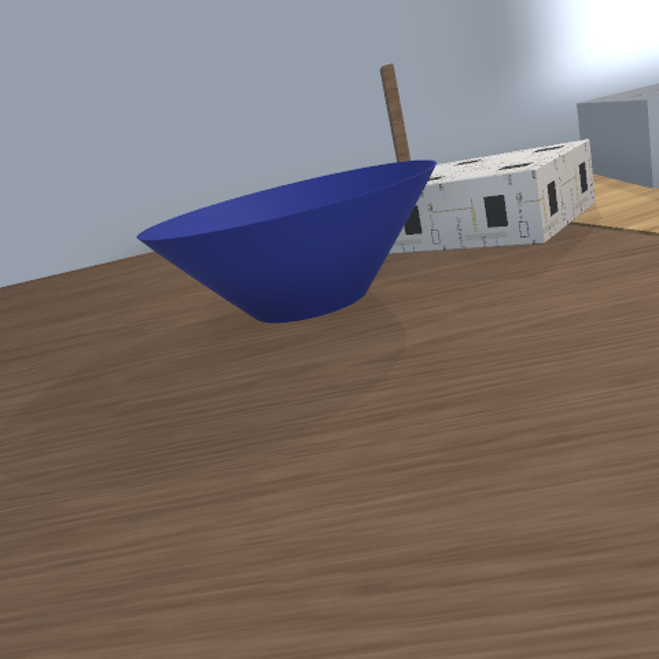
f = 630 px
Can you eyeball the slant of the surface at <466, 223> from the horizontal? 90 degrees
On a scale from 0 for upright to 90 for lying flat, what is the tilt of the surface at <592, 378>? 90 degrees
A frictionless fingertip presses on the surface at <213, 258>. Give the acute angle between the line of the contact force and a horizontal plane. 38 degrees
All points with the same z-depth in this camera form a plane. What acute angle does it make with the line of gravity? 18 degrees
